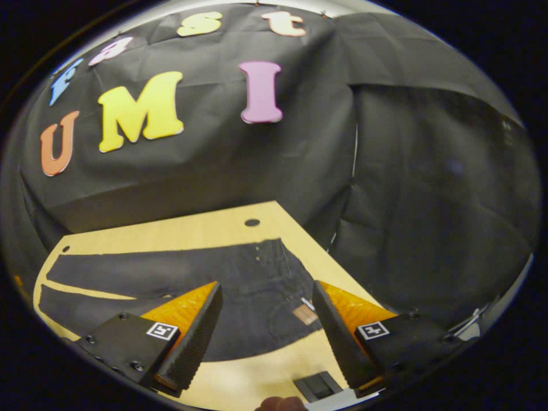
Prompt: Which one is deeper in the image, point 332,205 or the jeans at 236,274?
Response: Point 332,205

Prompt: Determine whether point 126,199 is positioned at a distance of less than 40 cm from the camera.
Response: No

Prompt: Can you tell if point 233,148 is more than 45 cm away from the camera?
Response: Yes

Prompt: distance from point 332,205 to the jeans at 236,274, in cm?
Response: Approximately 66.8 cm

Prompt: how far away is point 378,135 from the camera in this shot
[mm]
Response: Approximately 661 mm

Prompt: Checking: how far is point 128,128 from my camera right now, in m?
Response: Approximately 0.432 m

